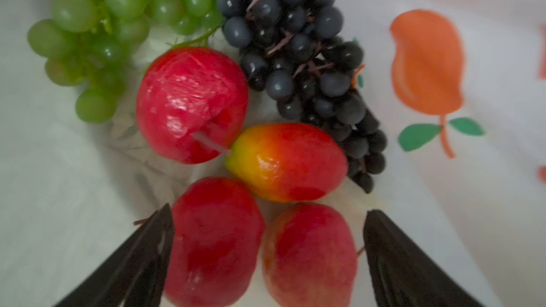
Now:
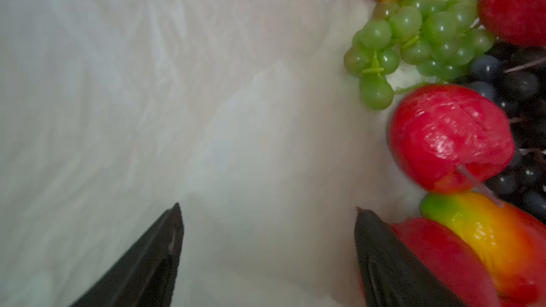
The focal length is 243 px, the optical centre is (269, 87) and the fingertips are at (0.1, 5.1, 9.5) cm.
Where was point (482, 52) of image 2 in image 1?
out of view
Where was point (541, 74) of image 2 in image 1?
out of view
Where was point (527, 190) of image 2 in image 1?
[315, 98]
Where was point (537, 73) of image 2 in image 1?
out of view
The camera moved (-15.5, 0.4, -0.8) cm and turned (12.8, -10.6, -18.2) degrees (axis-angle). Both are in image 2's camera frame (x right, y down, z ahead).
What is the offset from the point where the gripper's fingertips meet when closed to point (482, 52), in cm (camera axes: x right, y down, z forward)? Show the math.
In image 1: out of view, so can't triangulate
Depth ≈ 17.8 cm
Right of the camera ≈ 15.7 cm
Down from the camera ≈ -2.4 cm
From the fingertips = (right, down, depth) − fingertips = (15.7, -2.4, 17.8) − (0.1, 5.1, 9.5) = (15.6, -7.5, 8.3) cm
Between the fingers? no
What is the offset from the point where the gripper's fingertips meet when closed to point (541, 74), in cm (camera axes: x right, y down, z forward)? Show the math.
In image 1: out of view, so can't triangulate
Depth ≈ 15.5 cm
Right of the camera = (x − centre x) × depth ÷ focal length = (541 − 269) × 15.5 ÷ 243 = 17.3 cm
Down from the camera = (y − centre y) × depth ÷ focal length = (74 − 87) × 15.5 ÷ 243 = -0.8 cm
From the fingertips = (right, down, depth) − fingertips = (17.3, -0.8, 15.5) − (0.1, 5.1, 9.5) = (17.2, -5.9, 6.0) cm
Between the fingers? no
